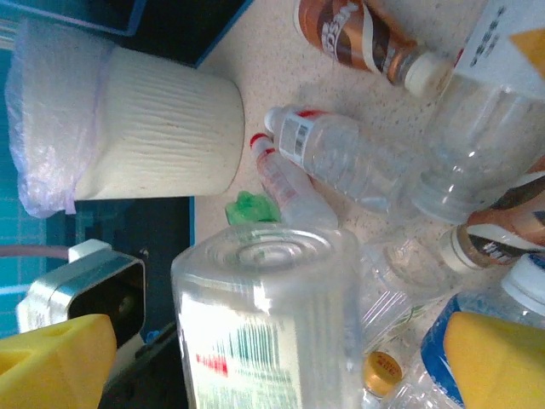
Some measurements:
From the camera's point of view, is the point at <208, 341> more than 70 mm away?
Yes

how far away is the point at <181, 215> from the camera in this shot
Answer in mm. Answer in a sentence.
It's 829 mm away.

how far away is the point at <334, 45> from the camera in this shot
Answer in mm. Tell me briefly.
Depth: 292 mm.

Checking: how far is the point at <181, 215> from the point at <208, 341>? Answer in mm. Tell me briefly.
Close to 758 mm.

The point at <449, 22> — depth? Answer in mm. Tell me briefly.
257 mm, roughly.

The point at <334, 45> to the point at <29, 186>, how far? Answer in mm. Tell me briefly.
402 mm or so.

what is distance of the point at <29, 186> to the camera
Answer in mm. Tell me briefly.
Somewhere near 418 mm.

